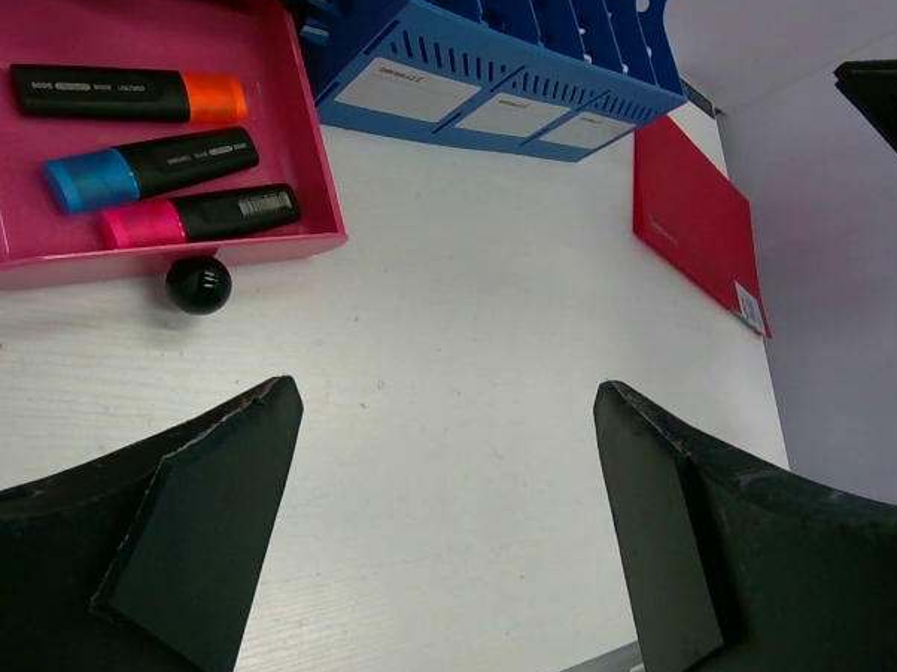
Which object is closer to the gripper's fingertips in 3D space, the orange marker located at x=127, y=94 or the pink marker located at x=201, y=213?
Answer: pink marker
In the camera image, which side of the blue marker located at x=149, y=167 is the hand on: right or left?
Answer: right
